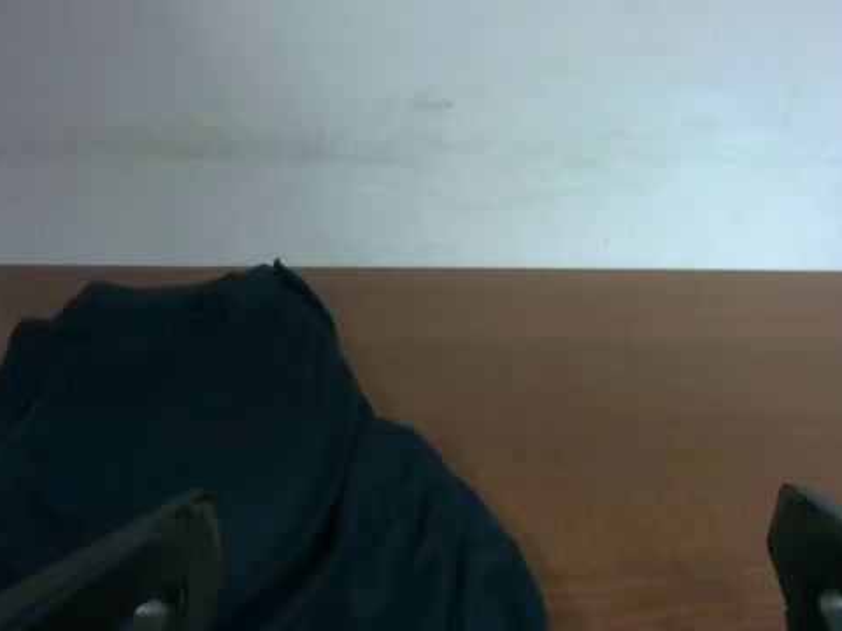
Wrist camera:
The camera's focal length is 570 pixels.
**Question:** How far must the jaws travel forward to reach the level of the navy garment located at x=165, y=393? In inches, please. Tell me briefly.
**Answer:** About 9.9 inches.

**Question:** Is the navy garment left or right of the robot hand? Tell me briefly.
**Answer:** It's left for the navy garment.

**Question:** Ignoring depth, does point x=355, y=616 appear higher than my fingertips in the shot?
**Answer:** No.

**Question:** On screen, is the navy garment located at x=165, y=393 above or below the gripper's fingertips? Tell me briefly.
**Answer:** In the photo, the navy garment located at x=165, y=393 is above the gripper's fingertips.

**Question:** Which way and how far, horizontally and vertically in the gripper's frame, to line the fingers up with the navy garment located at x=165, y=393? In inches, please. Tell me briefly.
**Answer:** It's 9.0 inches left and 5.7 inches down.

